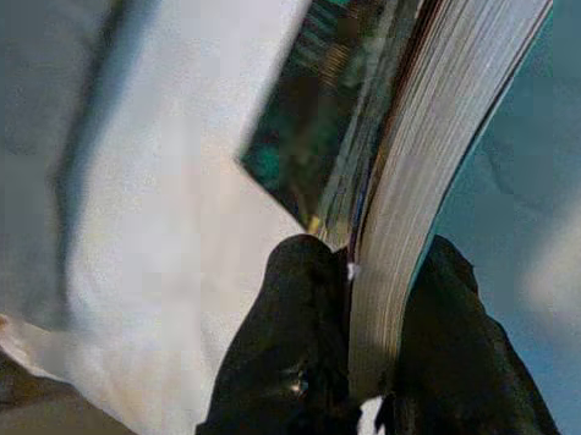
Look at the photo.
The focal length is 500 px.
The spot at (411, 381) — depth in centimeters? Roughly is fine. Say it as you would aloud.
seven centimetres
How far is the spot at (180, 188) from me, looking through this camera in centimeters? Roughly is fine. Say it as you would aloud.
twenty-one centimetres
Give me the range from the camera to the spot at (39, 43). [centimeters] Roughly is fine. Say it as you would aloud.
twenty-four centimetres
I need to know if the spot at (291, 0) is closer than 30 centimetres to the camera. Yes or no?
yes
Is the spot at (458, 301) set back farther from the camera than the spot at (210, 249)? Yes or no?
no
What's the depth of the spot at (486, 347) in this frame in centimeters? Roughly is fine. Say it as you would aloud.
six centimetres
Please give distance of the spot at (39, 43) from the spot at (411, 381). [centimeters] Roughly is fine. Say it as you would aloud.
twenty-four centimetres
